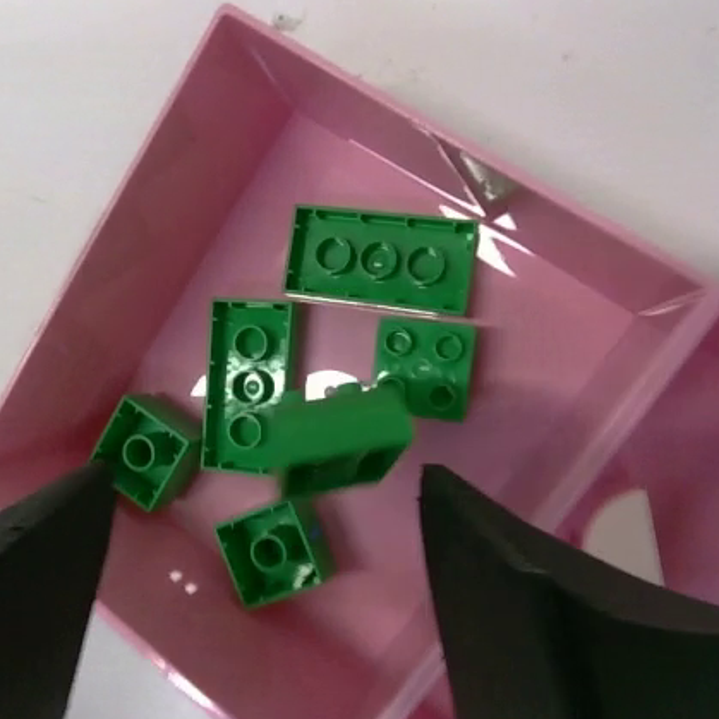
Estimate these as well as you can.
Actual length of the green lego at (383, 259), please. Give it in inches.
2.5 inches
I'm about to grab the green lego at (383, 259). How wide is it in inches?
1.2 inches
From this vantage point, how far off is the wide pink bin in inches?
6.8 inches
